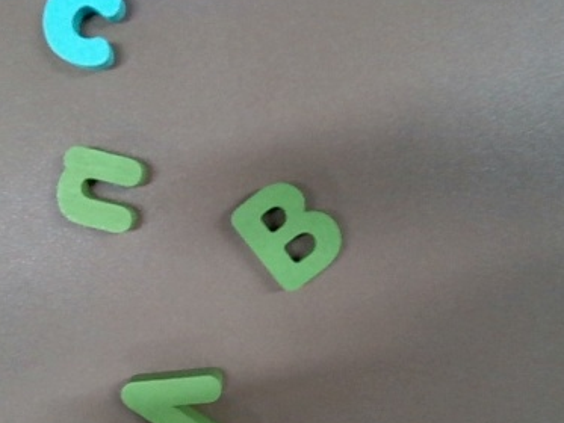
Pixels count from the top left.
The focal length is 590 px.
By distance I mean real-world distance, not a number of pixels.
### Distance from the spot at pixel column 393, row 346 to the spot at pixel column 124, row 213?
0.10 metres

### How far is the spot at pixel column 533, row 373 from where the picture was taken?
0.19 metres

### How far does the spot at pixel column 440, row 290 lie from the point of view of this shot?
0.19 metres

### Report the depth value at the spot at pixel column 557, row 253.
0.19 metres

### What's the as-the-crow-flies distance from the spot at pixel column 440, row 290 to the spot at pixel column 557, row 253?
0.04 metres

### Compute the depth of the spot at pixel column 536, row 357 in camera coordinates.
0.19 metres

